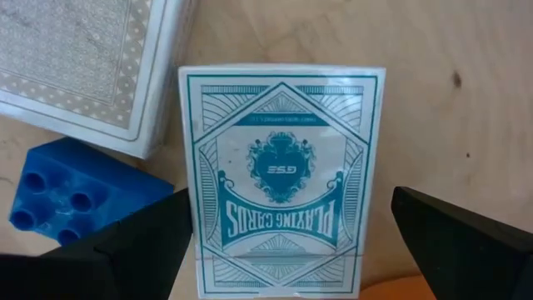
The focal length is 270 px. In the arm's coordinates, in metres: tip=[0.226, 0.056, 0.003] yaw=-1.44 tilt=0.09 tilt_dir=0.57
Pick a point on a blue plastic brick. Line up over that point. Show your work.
Blue plastic brick: at (75, 200)
Going straight down, the gripper lands at: (293, 197)
Offset right in the picture ≈ -0.079 m
Offset up in the picture ≈ 0.005 m
Picture right, in the arm's axes = (cos(yaw), sin(yaw)) = (cos(-1.44), sin(-1.44)) = (0.130, -0.991)
Picture up, in the arm's axes = (-sin(yaw), cos(yaw)) = (0.991, 0.130)
Move = offset right × picture right + offset up × picture up = -0.079 × (0.130, -0.991) + 0.005 × (0.991, 0.130) = (-0.005, 0.079) m
Goal = tip + move = (0.226, 0.056) + (-0.005, 0.079) = (0.221, 0.135) m
Length of the move = √((-0.005)² + 0.079²) = 0.079 m
Lined up to begin with (within 0.02 m)? 0.079 ≥ 0.02, so no
